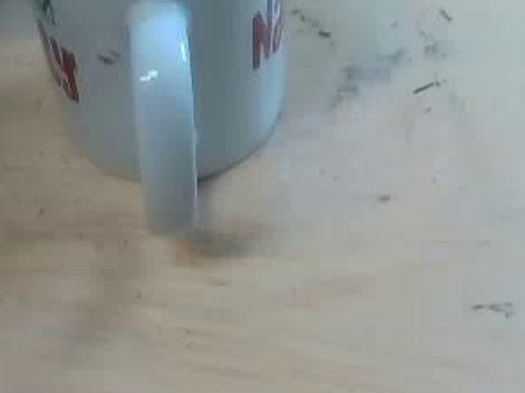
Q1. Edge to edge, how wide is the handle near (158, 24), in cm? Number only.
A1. 1.6

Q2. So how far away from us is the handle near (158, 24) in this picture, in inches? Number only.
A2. 11.8

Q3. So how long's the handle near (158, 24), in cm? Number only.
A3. 6.6

